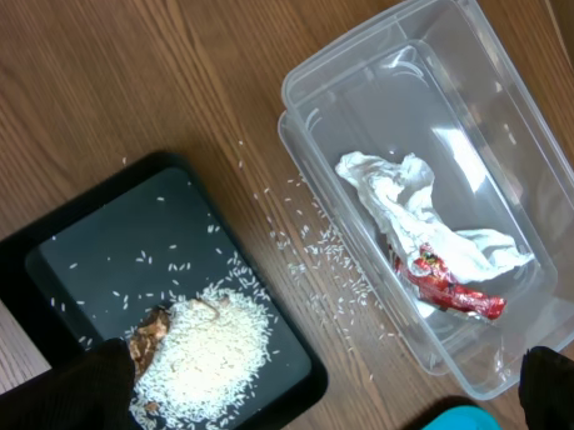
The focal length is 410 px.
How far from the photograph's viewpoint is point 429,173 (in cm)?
38.0

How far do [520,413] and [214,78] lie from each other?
1.626 ft

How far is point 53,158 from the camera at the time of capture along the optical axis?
1.301 feet

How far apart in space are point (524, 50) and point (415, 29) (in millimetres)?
162

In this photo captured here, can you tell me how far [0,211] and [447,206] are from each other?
1.419 feet

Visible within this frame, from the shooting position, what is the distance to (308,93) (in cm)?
40.1

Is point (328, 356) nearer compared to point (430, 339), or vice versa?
point (430, 339)

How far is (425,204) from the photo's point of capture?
0.37 meters

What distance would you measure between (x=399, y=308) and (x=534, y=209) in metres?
0.18

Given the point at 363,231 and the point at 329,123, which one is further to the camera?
the point at 329,123

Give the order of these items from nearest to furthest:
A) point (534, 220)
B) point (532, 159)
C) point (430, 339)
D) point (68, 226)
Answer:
point (430, 339) → point (532, 159) → point (68, 226) → point (534, 220)

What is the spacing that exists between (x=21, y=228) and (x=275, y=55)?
0.28 metres

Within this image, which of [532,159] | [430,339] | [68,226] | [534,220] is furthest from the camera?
[534,220]

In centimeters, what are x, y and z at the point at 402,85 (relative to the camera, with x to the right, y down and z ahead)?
(12.3, -13.8, 42.3)

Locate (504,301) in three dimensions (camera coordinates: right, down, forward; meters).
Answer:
(0.214, 0.086, 0.377)

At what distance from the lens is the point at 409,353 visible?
1.387 feet

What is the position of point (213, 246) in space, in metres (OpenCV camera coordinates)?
(-0.070, 0.031, 0.403)

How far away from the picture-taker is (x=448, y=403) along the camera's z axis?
1.398 ft

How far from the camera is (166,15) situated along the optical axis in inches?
16.02

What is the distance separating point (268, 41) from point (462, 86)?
20.3cm

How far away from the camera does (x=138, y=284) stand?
15.63 inches

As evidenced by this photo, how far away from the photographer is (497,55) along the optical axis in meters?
0.33

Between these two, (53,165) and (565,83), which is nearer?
(53,165)
